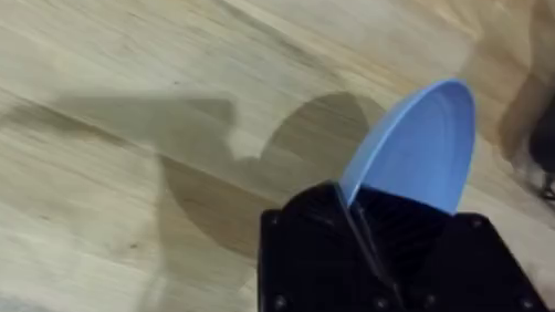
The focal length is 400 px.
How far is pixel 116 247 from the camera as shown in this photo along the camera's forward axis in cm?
30.9

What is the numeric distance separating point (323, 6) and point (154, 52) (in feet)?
0.517

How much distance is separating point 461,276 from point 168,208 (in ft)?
0.786

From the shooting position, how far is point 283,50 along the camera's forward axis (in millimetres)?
358

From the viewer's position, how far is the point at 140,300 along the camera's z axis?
31.5cm

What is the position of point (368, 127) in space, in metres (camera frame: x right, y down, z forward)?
(0.085, -0.026, 0.386)

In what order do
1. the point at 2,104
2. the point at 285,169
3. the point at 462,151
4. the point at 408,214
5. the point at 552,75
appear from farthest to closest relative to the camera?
1. the point at 552,75
2. the point at 285,169
3. the point at 2,104
4. the point at 462,151
5. the point at 408,214

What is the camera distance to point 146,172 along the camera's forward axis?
31.7 cm

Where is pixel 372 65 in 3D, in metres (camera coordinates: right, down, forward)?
(0.088, -0.084, 0.387)

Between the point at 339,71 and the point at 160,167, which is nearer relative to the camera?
the point at 160,167

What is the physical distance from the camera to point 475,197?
0.426m

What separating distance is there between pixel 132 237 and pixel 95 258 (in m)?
0.031

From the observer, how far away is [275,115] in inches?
13.95

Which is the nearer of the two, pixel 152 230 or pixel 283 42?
pixel 152 230

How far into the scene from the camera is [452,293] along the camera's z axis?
4.99 inches

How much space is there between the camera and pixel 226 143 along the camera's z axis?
0.339 metres

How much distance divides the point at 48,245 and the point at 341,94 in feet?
0.903

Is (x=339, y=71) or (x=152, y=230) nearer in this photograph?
(x=152, y=230)

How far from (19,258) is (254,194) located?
188mm

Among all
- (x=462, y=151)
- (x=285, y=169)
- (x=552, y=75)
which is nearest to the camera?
(x=462, y=151)

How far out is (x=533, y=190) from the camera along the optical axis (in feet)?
1.483

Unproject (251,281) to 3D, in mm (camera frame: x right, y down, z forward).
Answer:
(-23, 109, 345)

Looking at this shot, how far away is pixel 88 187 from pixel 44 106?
6.8 cm
